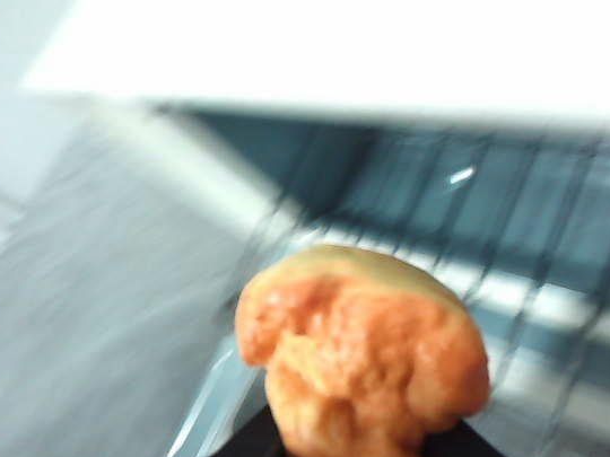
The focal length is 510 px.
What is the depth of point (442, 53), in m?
0.111
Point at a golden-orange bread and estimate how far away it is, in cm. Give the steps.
Location: (369, 346)
Edge pixels: (278, 424), (479, 334)
Size in the image = sqrt((479 - 278)**2 + (424 - 334)**2) = 220 px
Real size ~ 3.8 cm
Depth = focal length * real size / size in the image = 510 * 3.8 / 220 = 8.8 cm
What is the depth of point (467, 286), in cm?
26.0
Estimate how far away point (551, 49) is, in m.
0.101
